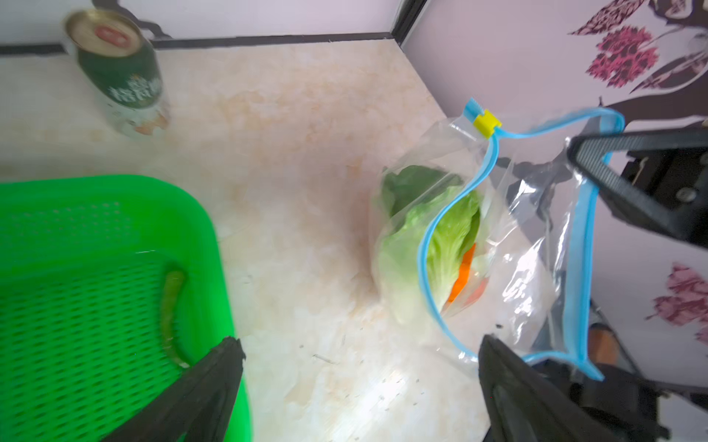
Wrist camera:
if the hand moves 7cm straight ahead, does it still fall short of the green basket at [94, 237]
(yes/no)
Yes.
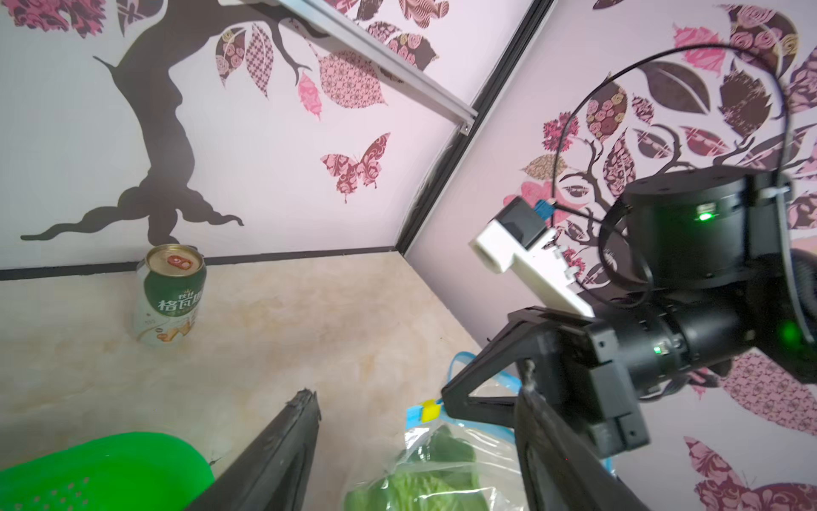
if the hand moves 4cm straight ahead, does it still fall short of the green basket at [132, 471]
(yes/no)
Yes.
